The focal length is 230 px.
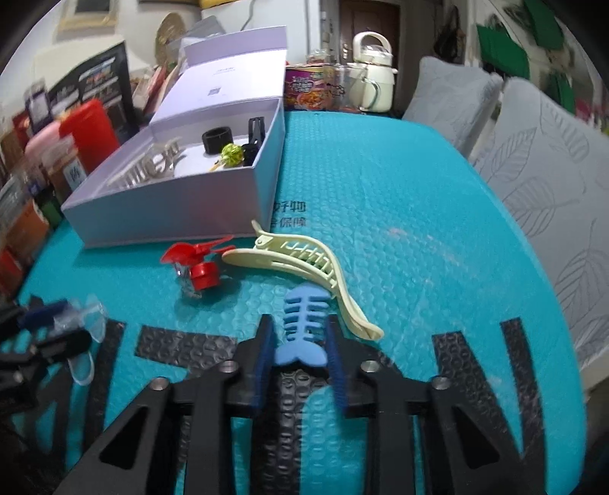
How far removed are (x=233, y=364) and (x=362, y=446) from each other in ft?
0.250

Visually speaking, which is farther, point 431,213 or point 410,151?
point 410,151

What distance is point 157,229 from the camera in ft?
0.554

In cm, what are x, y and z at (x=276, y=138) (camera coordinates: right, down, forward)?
(-2.2, -12.3, 21.4)

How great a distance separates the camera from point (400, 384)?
0.216 feet

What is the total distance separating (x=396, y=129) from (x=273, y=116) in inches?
7.53

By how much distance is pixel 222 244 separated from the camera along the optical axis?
171 mm

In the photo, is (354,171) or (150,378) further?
(354,171)

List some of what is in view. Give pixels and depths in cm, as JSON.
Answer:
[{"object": "cream banana clip", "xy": [304, 255], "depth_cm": 14.0}, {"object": "blue fishbone clip", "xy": [304, 320], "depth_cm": 12.0}, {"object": "red clip", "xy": [194, 262], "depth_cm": 13.5}, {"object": "snack tub", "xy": [308, 87], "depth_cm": 38.1}]

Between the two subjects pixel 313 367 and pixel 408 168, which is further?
pixel 408 168

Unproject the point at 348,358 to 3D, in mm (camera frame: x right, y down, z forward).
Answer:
(19, 38, 84)

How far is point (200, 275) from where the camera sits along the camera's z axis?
0.131m

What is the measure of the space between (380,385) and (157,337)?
0.130 m

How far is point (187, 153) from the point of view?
0.958 ft

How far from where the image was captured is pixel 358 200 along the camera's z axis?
200 millimetres

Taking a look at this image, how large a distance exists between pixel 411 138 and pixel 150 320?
14.98 inches

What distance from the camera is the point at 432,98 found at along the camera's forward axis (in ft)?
1.768

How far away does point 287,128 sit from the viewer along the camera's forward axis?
0.315m
